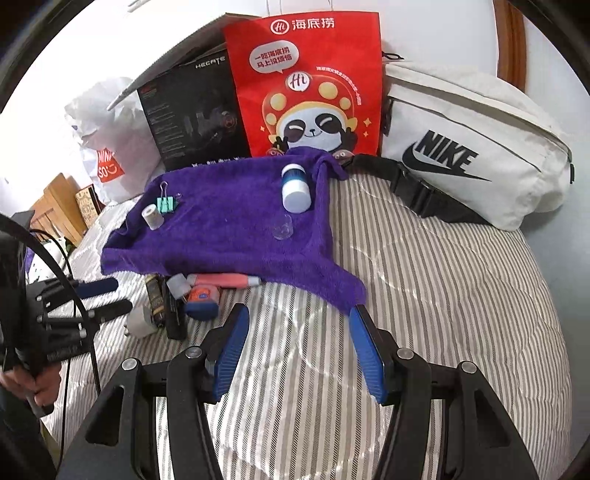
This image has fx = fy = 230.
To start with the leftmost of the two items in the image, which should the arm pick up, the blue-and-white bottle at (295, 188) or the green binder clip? the green binder clip
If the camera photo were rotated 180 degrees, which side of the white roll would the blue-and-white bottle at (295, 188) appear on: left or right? left
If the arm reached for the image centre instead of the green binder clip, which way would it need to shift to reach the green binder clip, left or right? left
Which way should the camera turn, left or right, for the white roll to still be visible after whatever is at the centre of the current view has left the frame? left
